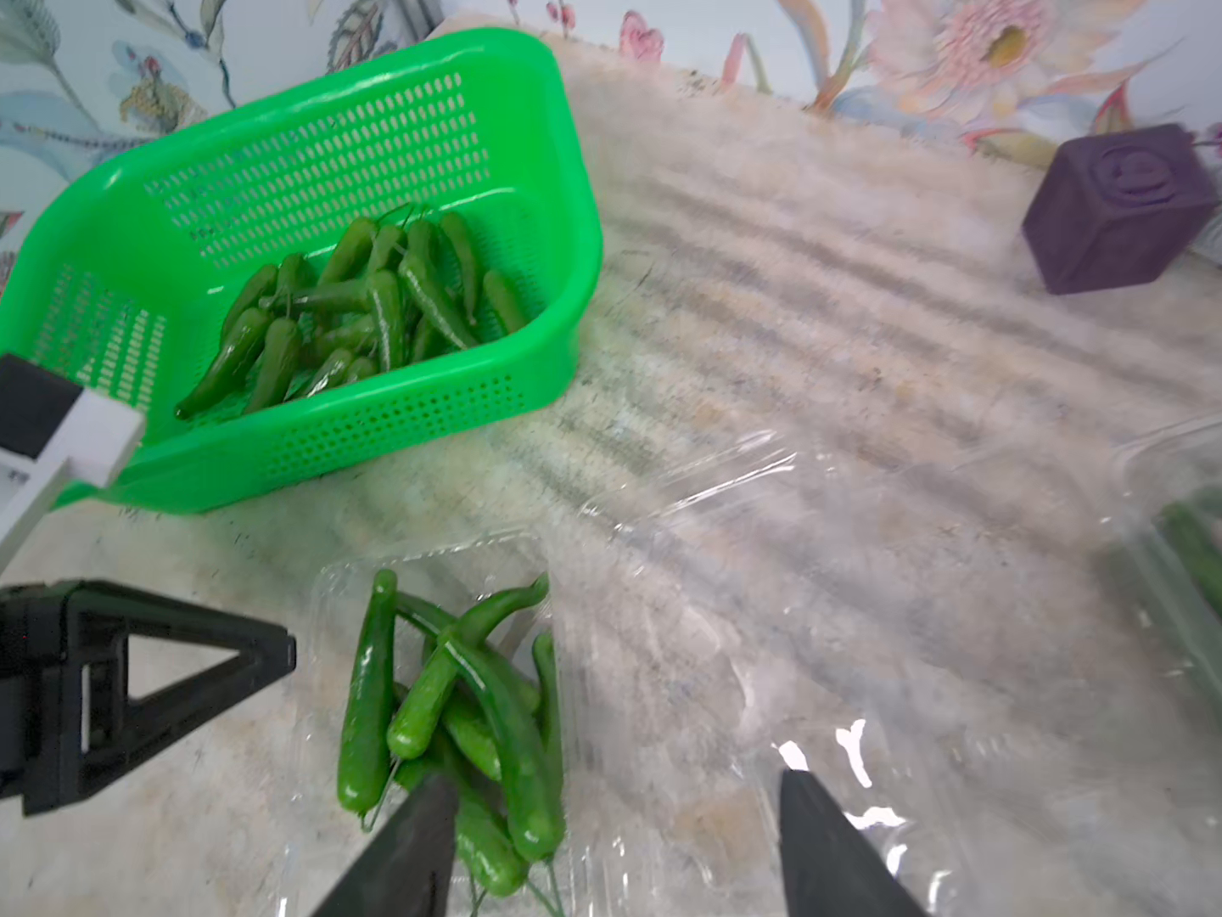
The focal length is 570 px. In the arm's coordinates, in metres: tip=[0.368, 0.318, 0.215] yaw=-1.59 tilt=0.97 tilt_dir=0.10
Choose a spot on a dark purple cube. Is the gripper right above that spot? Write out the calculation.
Dark purple cube: at (1116, 206)
Where the gripper would land: (690, 816)
Error right in the picture ≈ 0.243 m
Error up in the picture ≈ 0.266 m
Picture right, in the arm's axes = (cos(yaw), sin(yaw)) = (cos(-1.59), sin(-1.59)) = (-0.019, -1.000)
Picture up, in the arm's axes = (-sin(yaw), cos(yaw)) = (1.000, -0.019)
Move = error right · picture right + error up · picture up = 0.243 · (-0.019, -1.000) + 0.266 · (1.000, -0.019) = (0.261, -0.248) m
New position = tip + move = (0.368, 0.318) + (0.261, -0.248) = (0.629, 0.070) m
Length of the move = √(0.261² + (-0.248)²) = 0.360 m
Lined up (within 0.02 m)? 0.360 ≥ 0.02, so no
